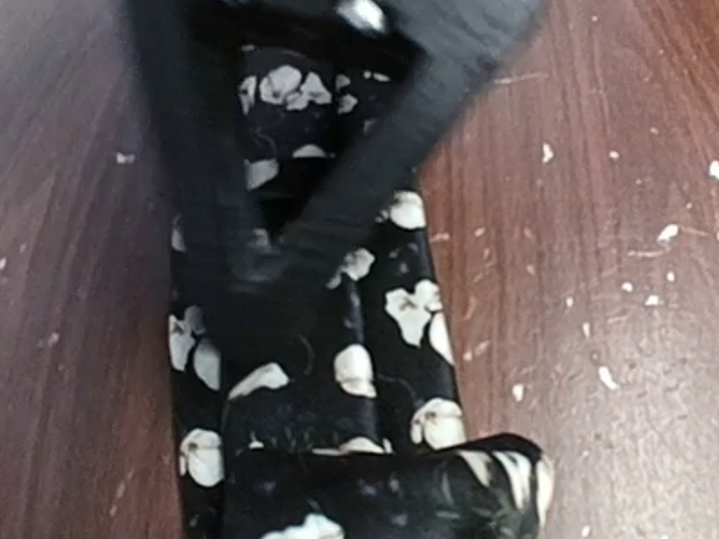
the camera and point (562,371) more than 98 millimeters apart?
Yes

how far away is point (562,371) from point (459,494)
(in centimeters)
6.1 centimeters

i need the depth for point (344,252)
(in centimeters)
9.9 centimeters

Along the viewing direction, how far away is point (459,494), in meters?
0.080 meters

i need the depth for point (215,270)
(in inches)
4.0 inches

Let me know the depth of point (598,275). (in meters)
0.143 meters

